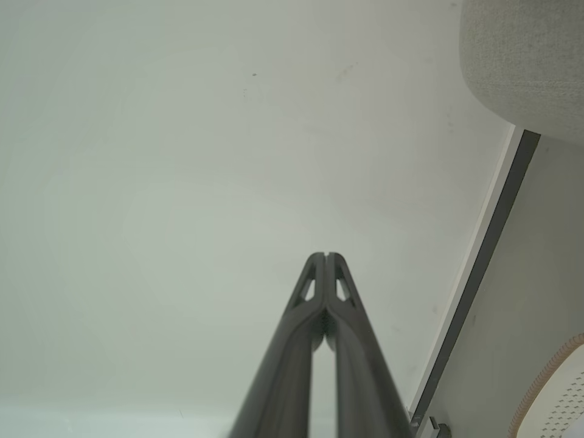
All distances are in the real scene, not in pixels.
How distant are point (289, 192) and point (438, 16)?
1.377 ft

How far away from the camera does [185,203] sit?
67.3cm

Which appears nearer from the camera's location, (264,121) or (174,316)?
(264,121)

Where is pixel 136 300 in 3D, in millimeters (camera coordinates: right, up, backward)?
(-396, -209, -785)

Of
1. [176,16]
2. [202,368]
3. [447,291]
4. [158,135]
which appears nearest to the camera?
[176,16]

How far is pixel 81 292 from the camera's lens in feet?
2.567

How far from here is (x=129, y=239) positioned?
716 millimetres

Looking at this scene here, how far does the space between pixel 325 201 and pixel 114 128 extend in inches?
17.10

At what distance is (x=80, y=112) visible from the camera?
2.002 ft

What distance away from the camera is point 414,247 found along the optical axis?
2.224 ft

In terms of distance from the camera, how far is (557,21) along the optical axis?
0.176 meters

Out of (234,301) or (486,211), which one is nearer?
(486,211)

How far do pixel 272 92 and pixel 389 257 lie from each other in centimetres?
43.9

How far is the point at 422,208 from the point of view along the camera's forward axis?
638mm

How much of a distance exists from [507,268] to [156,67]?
850mm

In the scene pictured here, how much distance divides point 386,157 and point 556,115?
1.285ft

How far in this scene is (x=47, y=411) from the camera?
3.244 feet

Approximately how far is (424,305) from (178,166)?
0.683 meters

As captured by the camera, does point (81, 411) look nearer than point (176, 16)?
No

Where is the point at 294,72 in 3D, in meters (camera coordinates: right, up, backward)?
(0.005, 0.264, -0.557)

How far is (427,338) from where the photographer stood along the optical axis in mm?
785

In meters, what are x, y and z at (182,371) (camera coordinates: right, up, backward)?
(-0.328, -0.457, -0.882)

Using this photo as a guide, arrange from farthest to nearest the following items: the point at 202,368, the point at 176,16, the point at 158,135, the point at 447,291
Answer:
the point at 202,368
the point at 447,291
the point at 158,135
the point at 176,16
